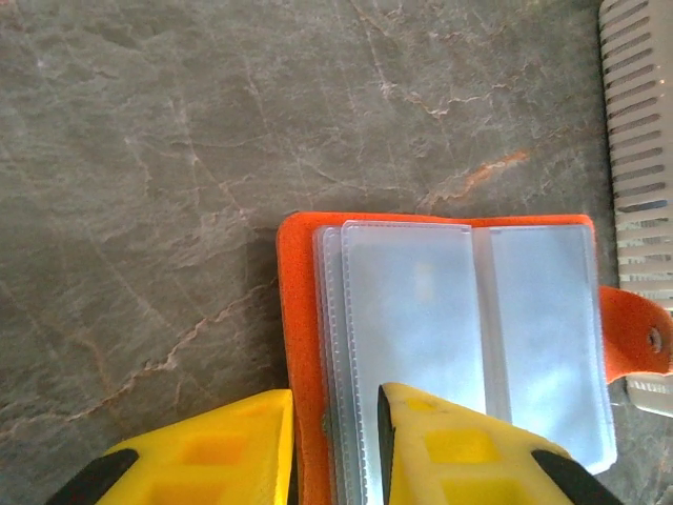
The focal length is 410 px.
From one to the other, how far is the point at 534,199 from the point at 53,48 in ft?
0.612

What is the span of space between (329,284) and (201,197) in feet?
0.123

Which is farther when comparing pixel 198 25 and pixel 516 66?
pixel 516 66

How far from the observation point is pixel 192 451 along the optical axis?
72mm

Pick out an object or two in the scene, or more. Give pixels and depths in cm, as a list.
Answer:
- card holder [421, 337]: 11.4 cm

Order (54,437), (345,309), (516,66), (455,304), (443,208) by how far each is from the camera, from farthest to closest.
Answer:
(516,66) > (443,208) > (455,304) > (345,309) > (54,437)

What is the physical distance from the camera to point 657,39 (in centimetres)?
22.3

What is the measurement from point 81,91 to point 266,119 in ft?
0.143

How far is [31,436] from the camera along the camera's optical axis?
0.248ft

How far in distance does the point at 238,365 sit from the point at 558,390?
0.116 meters

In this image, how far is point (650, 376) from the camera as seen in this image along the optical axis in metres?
0.215

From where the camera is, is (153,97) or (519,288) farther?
(519,288)

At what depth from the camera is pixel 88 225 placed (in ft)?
0.277

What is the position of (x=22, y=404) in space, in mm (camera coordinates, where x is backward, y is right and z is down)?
(-75, -57, 28)

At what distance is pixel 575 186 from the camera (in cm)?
21.8

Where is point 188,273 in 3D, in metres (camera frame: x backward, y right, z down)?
(-0.095, -0.033, 0.005)

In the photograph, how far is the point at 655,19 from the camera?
0.225 meters

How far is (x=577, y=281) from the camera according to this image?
0.157 m
